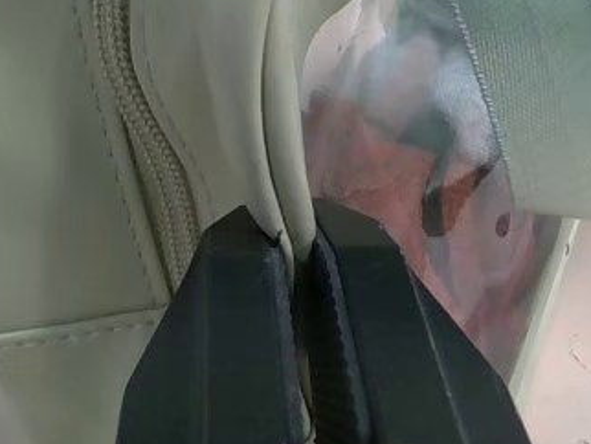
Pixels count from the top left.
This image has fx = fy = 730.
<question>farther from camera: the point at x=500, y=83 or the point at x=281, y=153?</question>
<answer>the point at x=500, y=83</answer>
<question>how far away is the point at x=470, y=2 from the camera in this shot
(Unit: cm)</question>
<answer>10.2 cm</answer>
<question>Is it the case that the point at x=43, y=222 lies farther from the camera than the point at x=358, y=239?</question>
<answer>yes</answer>
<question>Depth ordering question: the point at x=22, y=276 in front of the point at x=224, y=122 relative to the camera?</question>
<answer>no</answer>
